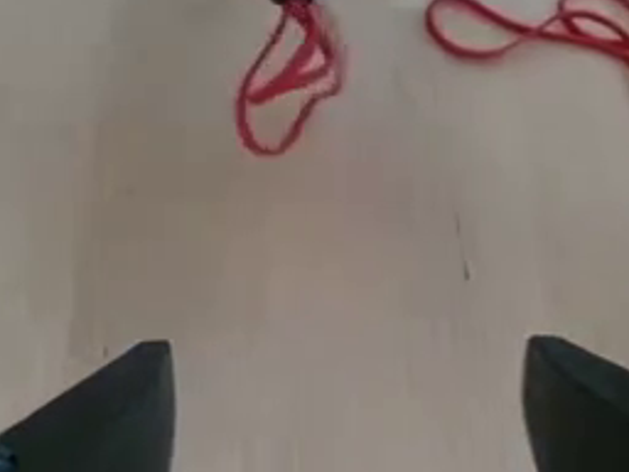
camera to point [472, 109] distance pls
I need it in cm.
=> That's 27.9cm.
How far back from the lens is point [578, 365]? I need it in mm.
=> That's 95mm.
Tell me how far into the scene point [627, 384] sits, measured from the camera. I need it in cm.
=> Roughly 8.9cm from the viewpoint.
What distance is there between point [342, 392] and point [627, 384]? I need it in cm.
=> They're about 13.2cm apart.
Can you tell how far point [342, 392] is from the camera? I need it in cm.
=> 21.6cm from the camera.
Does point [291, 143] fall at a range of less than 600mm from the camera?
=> Yes.
